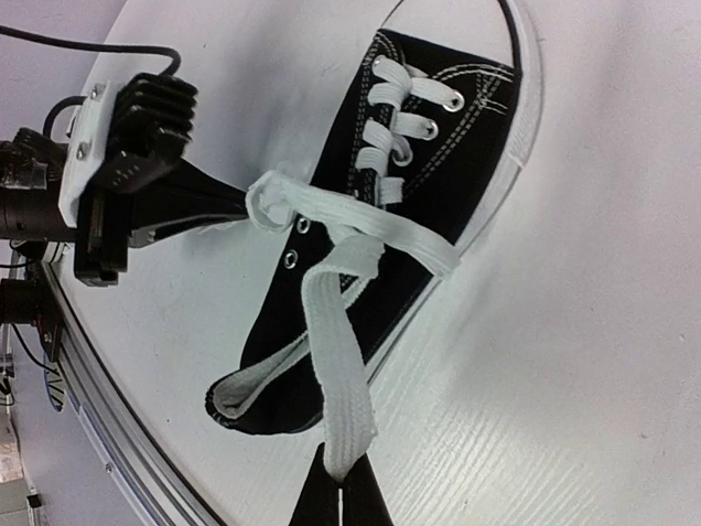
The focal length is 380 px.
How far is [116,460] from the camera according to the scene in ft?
0.943

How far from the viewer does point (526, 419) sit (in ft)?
0.489

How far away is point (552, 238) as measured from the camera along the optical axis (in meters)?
0.151

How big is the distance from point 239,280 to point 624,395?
22.4 cm

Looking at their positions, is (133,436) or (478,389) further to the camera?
(133,436)

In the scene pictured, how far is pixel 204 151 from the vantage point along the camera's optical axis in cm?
26.8

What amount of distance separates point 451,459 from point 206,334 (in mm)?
178

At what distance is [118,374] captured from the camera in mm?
312

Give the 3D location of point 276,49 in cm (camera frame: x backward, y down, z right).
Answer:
(-24.3, -15.6, -5.4)

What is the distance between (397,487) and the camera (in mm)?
175

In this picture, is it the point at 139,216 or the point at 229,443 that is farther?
the point at 229,443

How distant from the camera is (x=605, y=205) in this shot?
0.460ft

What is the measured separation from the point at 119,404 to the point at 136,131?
0.997 ft

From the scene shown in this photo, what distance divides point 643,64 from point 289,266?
20.4 cm

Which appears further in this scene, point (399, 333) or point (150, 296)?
point (150, 296)

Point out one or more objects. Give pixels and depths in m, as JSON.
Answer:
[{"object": "shoe", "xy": [439, 141], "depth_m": 0.150}]

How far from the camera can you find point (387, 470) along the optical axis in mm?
178

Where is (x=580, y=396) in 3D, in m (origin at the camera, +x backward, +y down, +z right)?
(-0.139, 0.058, 0.101)
